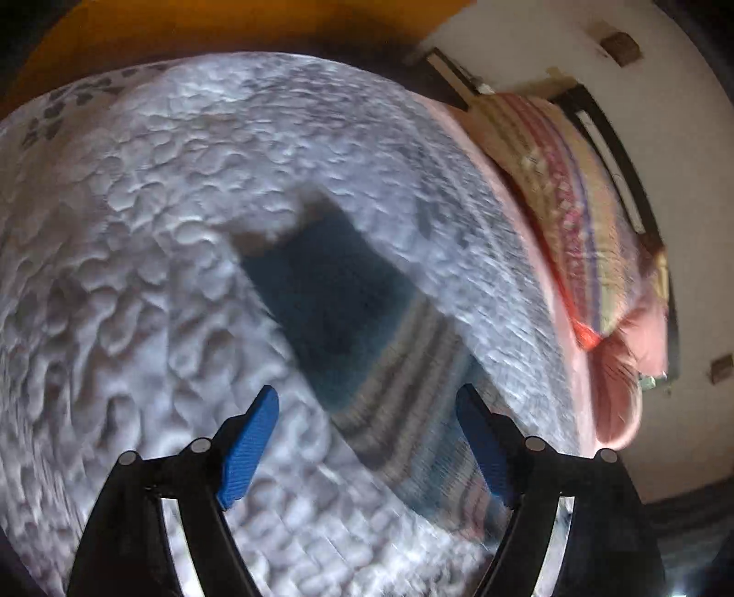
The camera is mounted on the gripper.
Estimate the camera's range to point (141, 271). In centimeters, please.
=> 10.1 centimeters
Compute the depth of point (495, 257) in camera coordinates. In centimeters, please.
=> 32.8 centimeters
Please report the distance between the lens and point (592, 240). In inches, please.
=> 15.7 inches
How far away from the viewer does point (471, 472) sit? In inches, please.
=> 8.0 inches
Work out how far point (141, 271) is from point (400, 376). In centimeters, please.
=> 16.5 centimeters
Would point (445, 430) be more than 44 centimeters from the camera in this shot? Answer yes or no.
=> No
